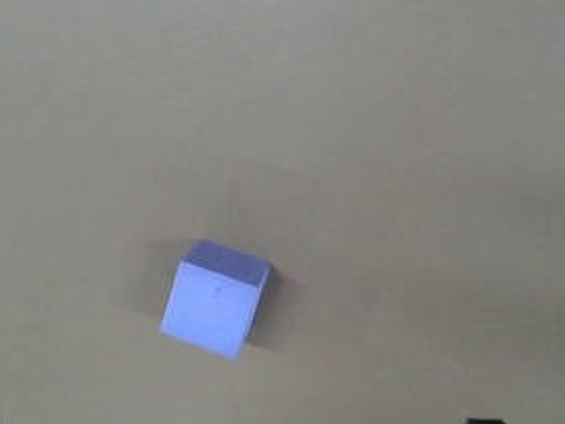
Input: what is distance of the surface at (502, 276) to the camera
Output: 24 inches.
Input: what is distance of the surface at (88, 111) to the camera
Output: 25 inches.
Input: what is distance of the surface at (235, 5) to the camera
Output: 23 inches.
